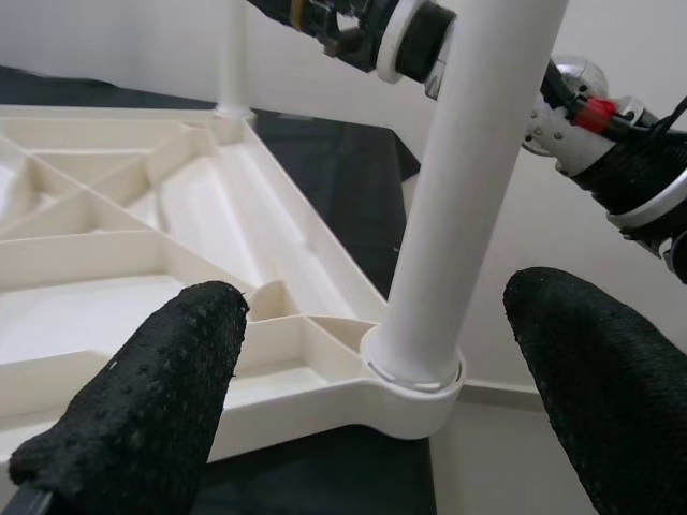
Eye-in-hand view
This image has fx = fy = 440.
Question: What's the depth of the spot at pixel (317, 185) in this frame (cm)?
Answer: The spot at pixel (317, 185) sits about 48.5 cm away.

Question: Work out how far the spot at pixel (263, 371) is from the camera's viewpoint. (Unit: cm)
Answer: Close to 23.2 cm.

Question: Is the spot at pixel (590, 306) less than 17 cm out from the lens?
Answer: yes

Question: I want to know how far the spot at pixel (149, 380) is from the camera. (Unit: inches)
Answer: 2.4 in, roughly.

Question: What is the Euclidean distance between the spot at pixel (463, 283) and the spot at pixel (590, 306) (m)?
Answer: Straight line: 0.114 m.

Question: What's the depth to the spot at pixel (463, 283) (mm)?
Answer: The camera is 191 mm from the spot at pixel (463, 283).

